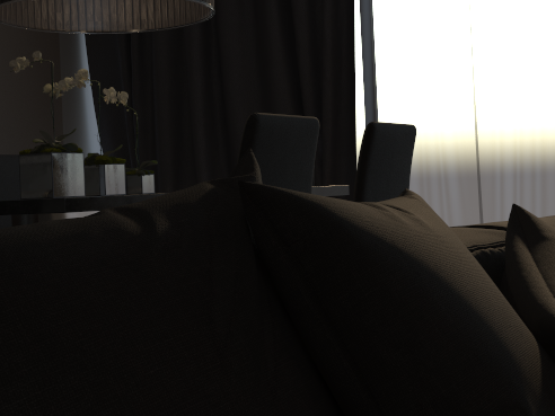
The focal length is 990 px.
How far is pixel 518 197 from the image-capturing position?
562cm

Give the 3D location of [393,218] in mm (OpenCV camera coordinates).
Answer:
(125, 11, 1074)

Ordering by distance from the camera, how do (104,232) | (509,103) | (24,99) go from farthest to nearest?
1. (24,99)
2. (509,103)
3. (104,232)

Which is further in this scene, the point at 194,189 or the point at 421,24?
the point at 421,24

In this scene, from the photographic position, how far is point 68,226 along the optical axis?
866 millimetres

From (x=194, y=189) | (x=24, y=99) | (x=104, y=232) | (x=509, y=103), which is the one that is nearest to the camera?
(x=104, y=232)

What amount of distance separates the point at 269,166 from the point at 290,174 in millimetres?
118

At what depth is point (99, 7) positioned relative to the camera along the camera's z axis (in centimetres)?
346

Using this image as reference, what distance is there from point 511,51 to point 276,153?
327cm

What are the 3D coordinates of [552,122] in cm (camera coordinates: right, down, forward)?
(155, -48, 552)

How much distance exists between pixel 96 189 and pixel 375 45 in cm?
293

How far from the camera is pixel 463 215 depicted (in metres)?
5.79

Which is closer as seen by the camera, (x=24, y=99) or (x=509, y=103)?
(x=509, y=103)

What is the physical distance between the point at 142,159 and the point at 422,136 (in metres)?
1.83

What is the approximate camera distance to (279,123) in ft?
8.94

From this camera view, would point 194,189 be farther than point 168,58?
No

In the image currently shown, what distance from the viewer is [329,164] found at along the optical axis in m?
5.94

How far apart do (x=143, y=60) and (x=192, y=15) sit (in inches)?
114

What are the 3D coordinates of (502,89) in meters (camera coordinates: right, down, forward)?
(1.28, -0.67, 5.58)

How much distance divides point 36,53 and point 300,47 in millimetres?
2803

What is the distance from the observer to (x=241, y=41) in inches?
244

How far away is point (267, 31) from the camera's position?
6048 millimetres

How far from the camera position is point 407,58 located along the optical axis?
5.89 m
